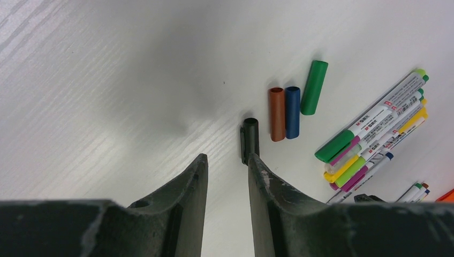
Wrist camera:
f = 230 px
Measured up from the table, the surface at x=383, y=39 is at 0 mm.
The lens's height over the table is 136 mm.
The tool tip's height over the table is 25 mm.
